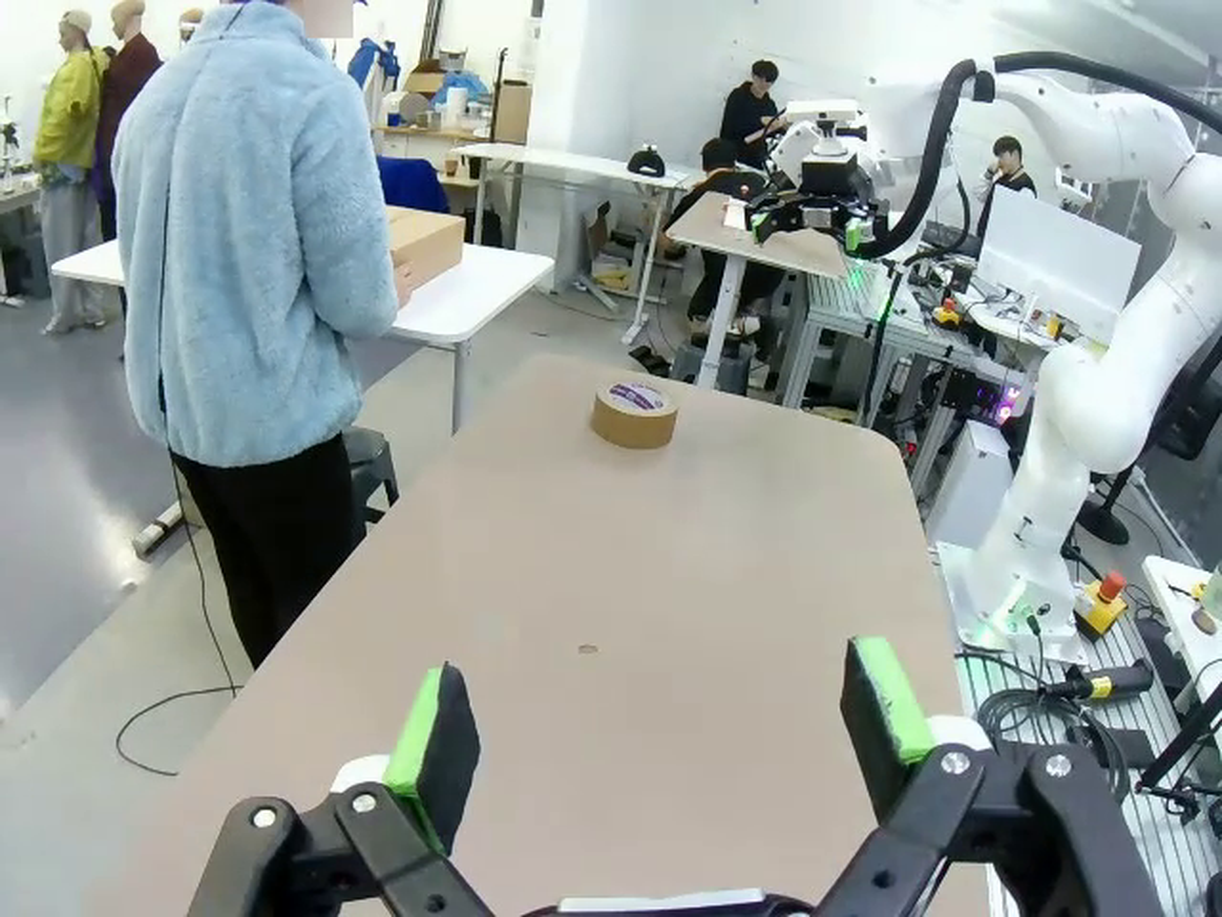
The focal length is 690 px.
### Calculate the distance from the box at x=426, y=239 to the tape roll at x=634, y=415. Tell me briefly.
roughly 66.2 cm

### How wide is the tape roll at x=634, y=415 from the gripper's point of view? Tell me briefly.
10.7 cm wide.

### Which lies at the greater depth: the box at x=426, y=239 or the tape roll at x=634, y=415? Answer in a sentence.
The box is further away.

